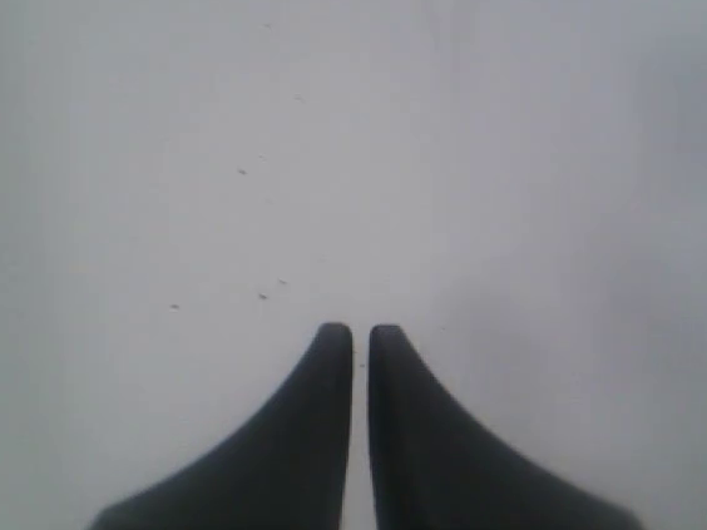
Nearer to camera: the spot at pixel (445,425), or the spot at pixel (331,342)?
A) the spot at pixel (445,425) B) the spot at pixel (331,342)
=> A
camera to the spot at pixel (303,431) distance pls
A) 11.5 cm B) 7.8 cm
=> B
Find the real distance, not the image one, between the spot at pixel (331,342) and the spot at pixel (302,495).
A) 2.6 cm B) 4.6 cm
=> B
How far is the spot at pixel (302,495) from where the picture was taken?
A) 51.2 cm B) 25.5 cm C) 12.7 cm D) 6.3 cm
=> D
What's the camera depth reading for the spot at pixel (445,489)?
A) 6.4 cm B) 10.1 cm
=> A
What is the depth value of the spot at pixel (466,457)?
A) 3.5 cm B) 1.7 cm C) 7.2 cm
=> C
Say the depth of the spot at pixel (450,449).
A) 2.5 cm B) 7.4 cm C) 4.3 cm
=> B
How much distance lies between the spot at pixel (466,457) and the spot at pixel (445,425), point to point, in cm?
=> 0.9 cm
